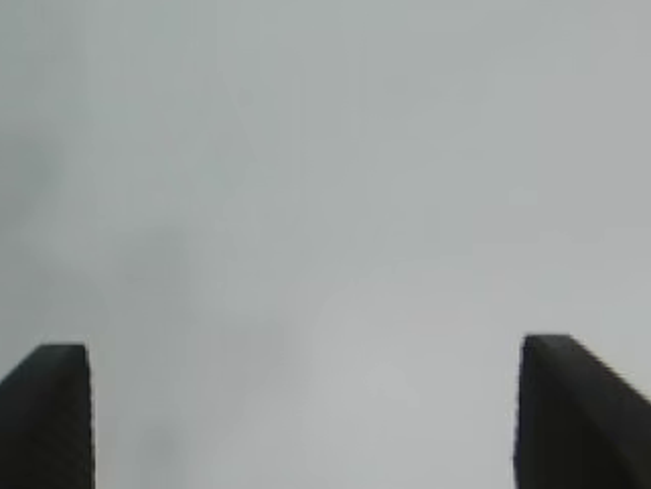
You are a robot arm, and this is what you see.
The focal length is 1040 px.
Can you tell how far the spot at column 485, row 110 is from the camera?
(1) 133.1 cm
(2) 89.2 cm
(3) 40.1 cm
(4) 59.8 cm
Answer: 3
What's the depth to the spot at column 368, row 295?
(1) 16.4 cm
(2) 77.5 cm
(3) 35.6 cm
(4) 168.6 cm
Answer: 3
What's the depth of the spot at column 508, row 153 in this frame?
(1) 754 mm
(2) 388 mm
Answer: 2
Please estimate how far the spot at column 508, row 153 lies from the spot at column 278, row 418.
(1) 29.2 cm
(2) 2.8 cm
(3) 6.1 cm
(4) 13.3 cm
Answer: 4
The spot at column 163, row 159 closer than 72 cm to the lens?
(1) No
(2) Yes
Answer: 2
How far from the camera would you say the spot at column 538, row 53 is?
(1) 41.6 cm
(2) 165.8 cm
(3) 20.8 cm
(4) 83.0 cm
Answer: 1
